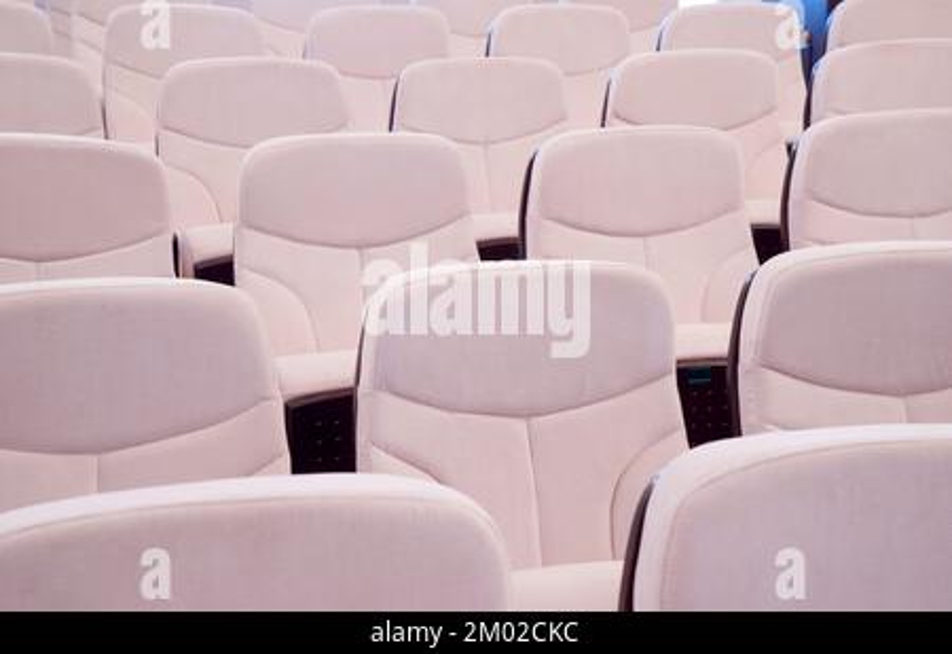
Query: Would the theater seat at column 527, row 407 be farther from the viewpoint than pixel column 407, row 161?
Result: No.
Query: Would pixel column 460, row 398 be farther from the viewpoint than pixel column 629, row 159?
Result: No.
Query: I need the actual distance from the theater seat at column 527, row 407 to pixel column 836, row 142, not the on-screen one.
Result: 4.1 feet.
